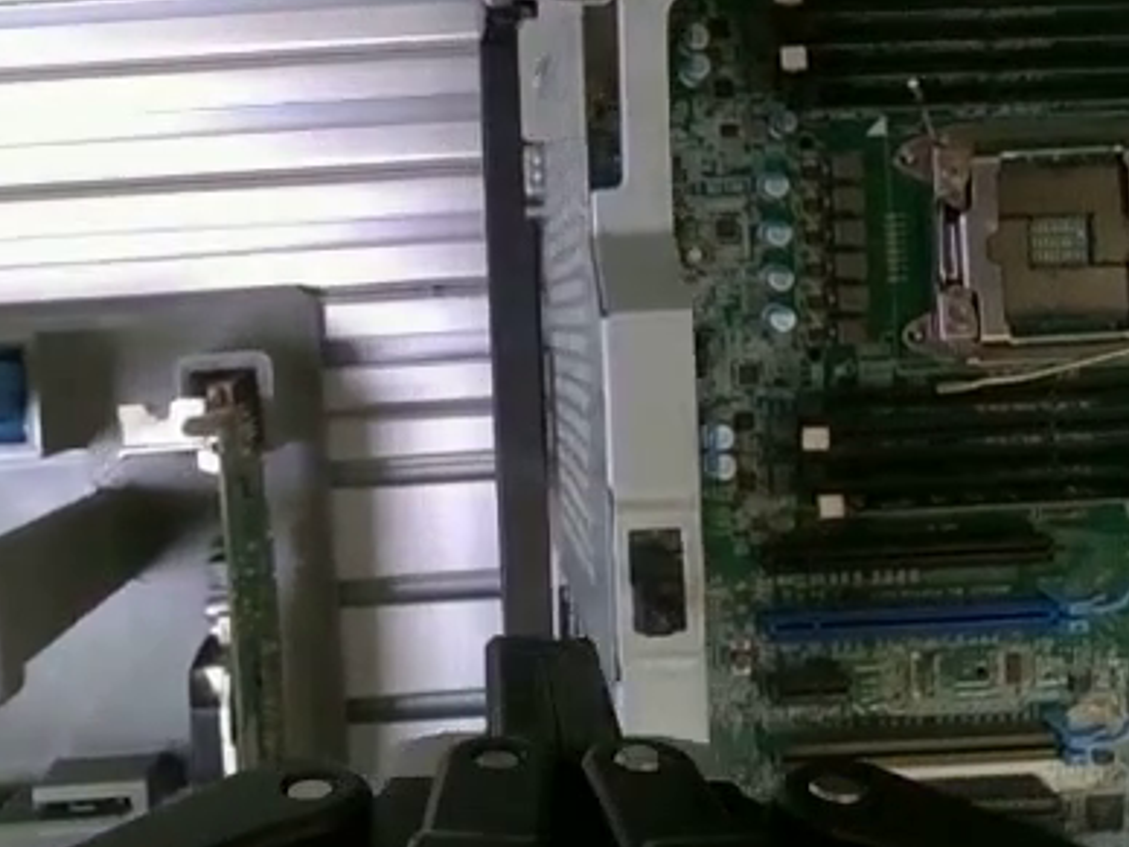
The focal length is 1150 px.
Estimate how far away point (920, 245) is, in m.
0.362
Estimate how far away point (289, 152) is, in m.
0.383
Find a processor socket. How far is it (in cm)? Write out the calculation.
Pixel: (1063, 248)
Edges: (1055, 143), (1062, 350)
Size in the image = √((1062 − 1055)² + (350 − 143)²) = 207 px
True size ≈ 6.5 cm
Distance = focal length × true size ÷ size in the image = 1150 × 6.5 ÷ 207 = 36.1 cm
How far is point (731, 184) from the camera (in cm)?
36.2
